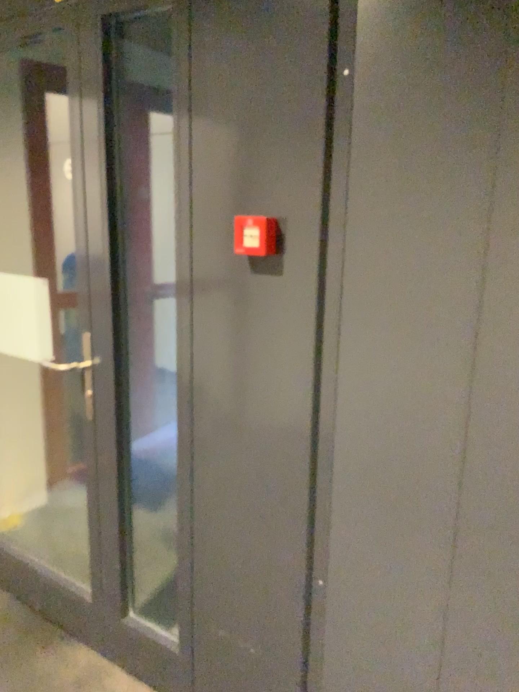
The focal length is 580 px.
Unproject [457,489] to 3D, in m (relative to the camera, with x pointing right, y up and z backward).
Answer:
(0.41, -0.32, -1.22)

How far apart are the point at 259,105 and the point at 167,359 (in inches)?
94.0

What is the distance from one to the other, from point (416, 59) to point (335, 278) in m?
0.46

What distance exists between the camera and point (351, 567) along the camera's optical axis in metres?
1.41

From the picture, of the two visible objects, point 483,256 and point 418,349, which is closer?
point 483,256

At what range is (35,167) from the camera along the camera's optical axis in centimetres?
275

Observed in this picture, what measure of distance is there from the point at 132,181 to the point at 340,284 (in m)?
2.21

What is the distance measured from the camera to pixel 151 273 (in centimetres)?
339

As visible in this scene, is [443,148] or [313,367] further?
[313,367]

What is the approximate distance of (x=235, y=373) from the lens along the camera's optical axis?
1.48 m

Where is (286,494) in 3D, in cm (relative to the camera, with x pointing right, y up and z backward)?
(7, -39, -146)

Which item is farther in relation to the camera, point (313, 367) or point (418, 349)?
point (313, 367)

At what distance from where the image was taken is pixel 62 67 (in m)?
2.74

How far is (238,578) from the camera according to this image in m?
1.60

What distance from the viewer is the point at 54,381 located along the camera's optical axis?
10.3 ft

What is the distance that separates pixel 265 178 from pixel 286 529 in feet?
2.84

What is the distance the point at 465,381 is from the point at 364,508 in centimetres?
40

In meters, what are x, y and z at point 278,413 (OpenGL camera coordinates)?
(0.05, -0.18, -1.43)

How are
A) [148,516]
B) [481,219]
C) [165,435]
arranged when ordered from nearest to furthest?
[481,219]
[148,516]
[165,435]

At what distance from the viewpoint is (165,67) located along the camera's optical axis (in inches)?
117

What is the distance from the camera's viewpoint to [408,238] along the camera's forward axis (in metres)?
1.19

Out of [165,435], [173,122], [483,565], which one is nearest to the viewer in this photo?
[483,565]

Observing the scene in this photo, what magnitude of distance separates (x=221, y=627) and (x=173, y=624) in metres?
0.22
